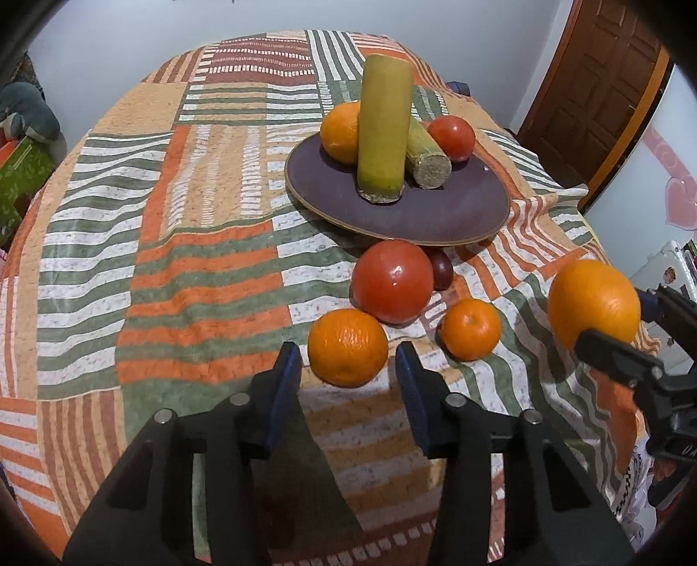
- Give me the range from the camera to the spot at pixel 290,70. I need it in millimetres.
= 334
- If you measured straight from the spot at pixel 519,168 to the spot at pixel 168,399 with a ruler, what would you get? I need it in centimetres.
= 42.1
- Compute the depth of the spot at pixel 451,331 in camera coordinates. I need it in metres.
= 0.134
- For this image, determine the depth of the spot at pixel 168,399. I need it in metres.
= 0.102
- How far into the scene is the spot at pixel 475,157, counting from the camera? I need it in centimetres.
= 23.7
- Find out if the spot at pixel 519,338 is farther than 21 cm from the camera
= no
